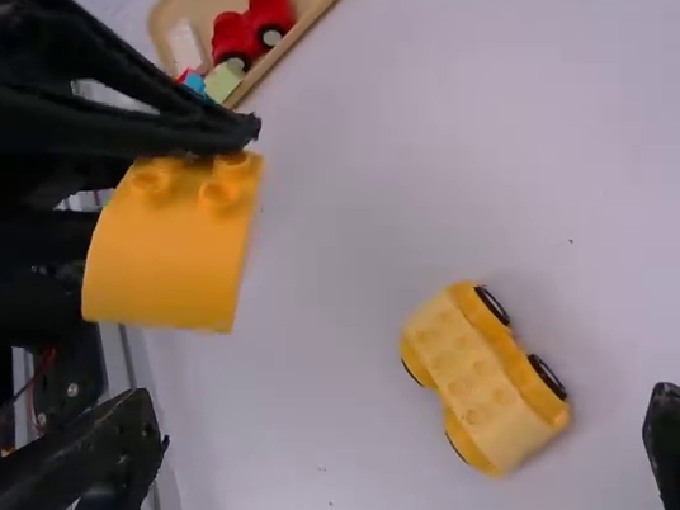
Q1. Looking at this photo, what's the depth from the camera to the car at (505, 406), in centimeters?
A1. Maybe 23.4 cm.

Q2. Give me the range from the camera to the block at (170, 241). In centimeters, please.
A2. Its depth is about 11.2 cm.

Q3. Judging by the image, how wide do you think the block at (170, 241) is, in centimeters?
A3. Around 3.4 cm, I'd say.

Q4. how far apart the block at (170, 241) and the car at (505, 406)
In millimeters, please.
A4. Around 179 mm, point to point.

